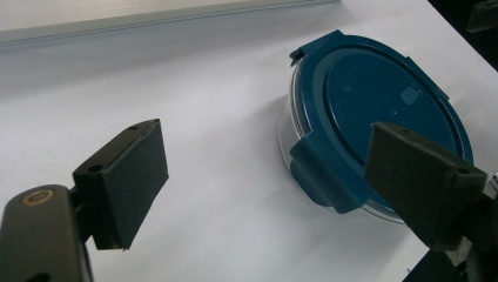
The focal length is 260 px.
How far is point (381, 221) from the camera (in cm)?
22.3
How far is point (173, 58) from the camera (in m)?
0.224
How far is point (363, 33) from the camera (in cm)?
34.2
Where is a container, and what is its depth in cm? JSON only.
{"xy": [359, 85], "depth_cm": 18.1}
